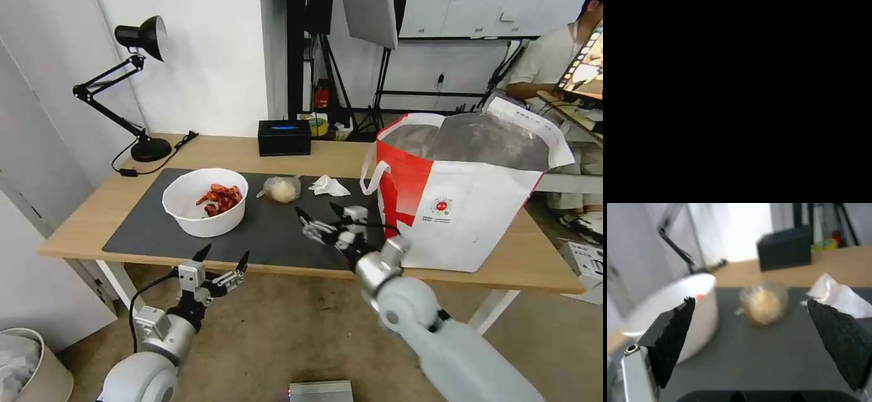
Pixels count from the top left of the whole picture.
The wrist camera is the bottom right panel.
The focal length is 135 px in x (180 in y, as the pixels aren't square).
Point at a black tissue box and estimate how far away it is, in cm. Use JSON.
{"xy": [785, 248], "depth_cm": 51.1}
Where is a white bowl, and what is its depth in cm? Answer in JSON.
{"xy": [702, 321], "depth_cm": 30.0}
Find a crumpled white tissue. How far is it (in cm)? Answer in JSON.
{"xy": [841, 296], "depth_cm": 27.8}
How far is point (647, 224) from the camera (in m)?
1.031
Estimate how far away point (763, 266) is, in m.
0.573
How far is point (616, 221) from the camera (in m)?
0.840
